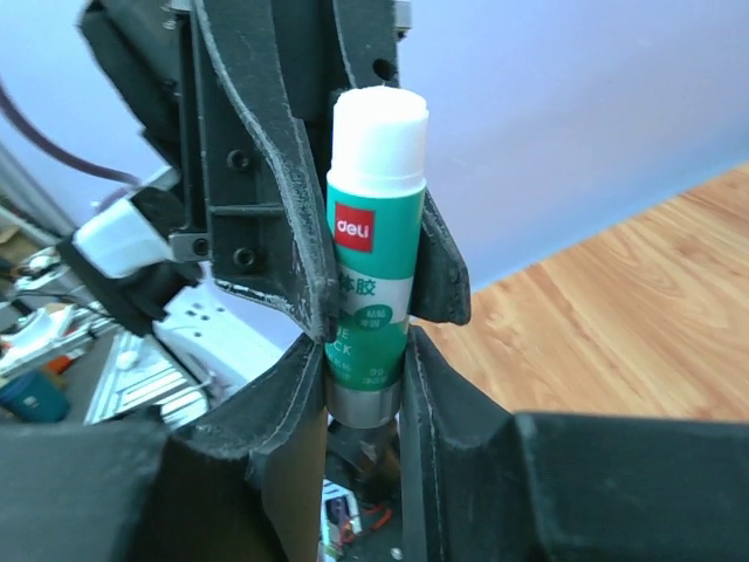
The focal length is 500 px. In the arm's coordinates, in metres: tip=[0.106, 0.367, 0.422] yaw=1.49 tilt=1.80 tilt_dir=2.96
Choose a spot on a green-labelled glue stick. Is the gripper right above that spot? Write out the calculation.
Green-labelled glue stick: pixel (375, 204)
Spot straight below the gripper: (341, 338)
Error right in the picture ≈ 0.031 m
Error up in the picture ≈ -0.025 m (measured parallel to the ground, though from here the point appears above the landing spot)
Picture right, in the arm's axes = (cos(yaw), sin(yaw)) = (cos(1.49), sin(1.49)) = (0.081, 0.997)
Picture up, in the arm's axes = (-sin(yaw), cos(yaw)) = (-0.997, 0.081)
Move = error right × picture right + error up × picture up = 0.031 × (0.081, 0.997) + (-0.025) × (-0.997, 0.081) = (0.027, 0.029) m
New position = tip + move = (0.106, 0.367) + (0.027, 0.029) = (0.133, 0.396) m
Distance to move = √(0.027² + 0.029²) = 0.040 m
Lined up (within 0.02 m)? 0.040 ≥ 0.02, so no
